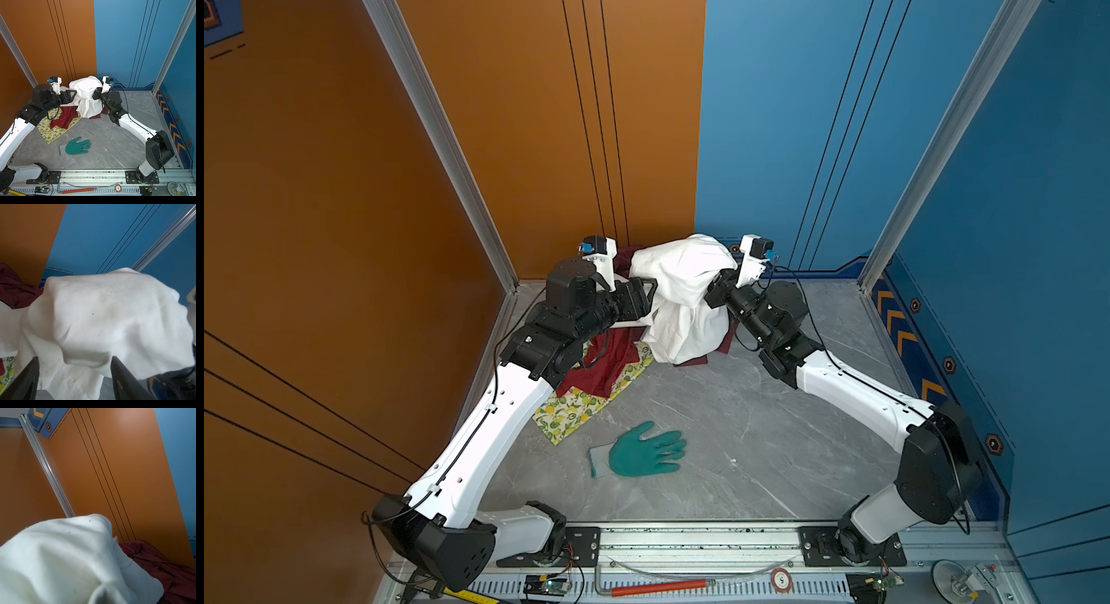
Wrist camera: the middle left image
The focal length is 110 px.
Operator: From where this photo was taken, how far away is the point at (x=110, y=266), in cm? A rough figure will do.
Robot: approximately 71 cm
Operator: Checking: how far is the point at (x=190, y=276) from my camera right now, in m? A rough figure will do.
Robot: approximately 0.67 m
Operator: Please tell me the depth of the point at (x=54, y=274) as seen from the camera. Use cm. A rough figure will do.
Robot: approximately 55 cm
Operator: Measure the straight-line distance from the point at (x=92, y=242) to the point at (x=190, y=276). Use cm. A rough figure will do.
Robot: approximately 53 cm
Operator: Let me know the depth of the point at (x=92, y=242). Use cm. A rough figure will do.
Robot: approximately 51 cm
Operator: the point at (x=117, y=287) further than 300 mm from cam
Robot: no
